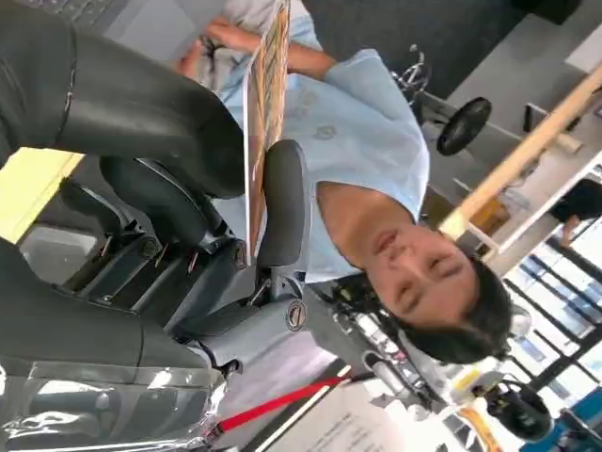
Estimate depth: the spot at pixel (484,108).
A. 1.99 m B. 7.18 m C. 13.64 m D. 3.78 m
A. 1.99 m
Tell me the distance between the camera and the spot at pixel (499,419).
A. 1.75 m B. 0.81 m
A. 1.75 m
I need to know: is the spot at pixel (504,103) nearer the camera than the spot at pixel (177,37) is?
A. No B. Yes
A. No
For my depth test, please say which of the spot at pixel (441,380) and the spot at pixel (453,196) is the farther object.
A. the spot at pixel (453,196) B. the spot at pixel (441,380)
A. the spot at pixel (453,196)
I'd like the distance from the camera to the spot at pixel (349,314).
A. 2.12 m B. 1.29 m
A. 2.12 m
